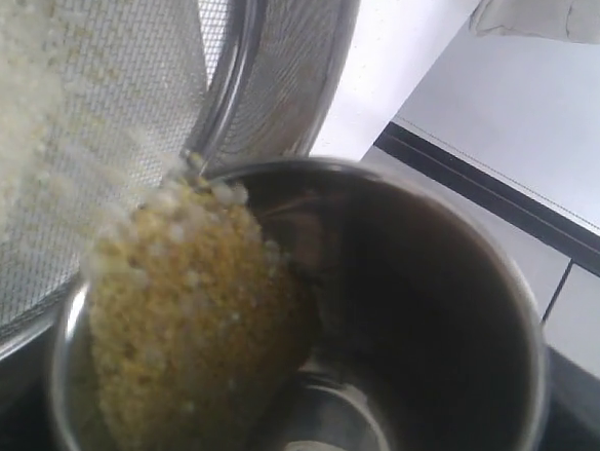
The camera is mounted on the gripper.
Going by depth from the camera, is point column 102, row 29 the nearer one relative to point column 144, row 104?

Yes.

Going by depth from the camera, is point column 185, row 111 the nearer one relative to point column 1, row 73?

No.

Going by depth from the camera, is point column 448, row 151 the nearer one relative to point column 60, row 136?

No.

